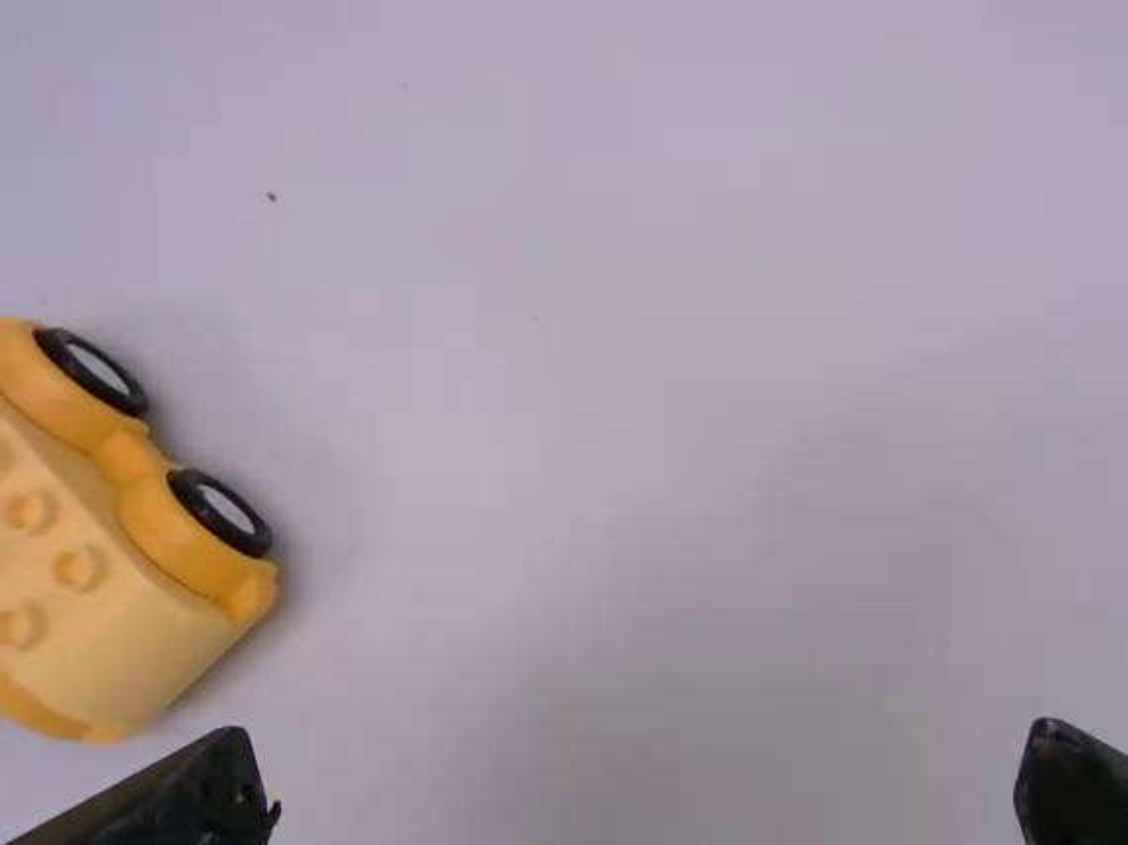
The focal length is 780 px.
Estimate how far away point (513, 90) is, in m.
0.21
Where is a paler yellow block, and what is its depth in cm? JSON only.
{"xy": [139, 572], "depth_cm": 15.6}
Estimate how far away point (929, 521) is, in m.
0.20
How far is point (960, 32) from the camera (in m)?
0.21
